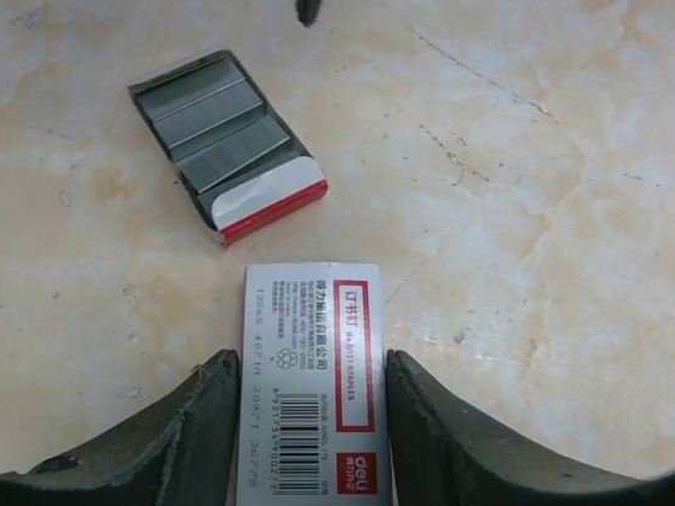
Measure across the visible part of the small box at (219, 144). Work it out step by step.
Actual span: about 3.9 cm
Edge pixels: (177, 170), (275, 112)
Apparent span = sqrt((275 - 177)^2 + (170 - 112)^2) = 114 px
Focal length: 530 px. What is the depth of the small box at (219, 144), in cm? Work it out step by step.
Distance = focal length * actual span / apparent span = 530 * 3.9 / 114 = 18.1 cm
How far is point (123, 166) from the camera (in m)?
0.181
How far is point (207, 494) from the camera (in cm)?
10.5
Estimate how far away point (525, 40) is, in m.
0.209
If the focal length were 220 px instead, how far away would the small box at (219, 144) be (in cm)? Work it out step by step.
Distance = focal length * actual span / apparent span = 220 * 3.9 / 114 = 7.5 cm
